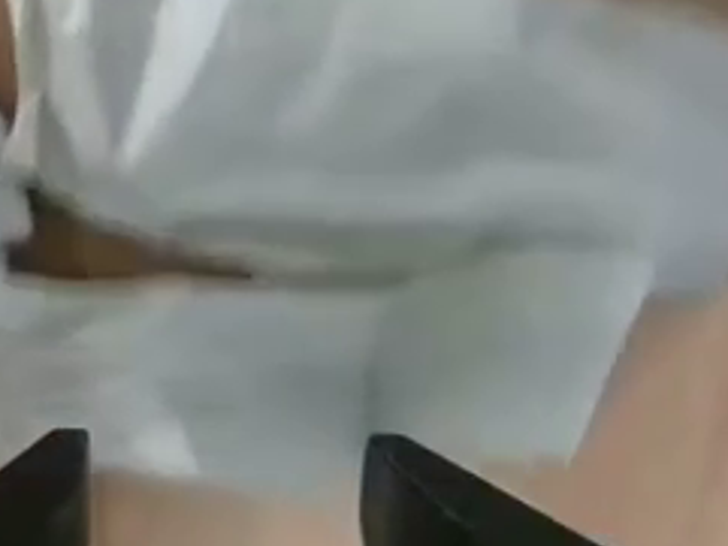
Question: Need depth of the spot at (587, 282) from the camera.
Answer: approx. 0.115 m

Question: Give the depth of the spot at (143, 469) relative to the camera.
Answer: approx. 0.125 m

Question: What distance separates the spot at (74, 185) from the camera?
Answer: approx. 0.104 m

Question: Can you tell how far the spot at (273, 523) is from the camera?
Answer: approx. 0.133 m

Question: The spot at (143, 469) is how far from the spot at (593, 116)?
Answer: approx. 0.068 m

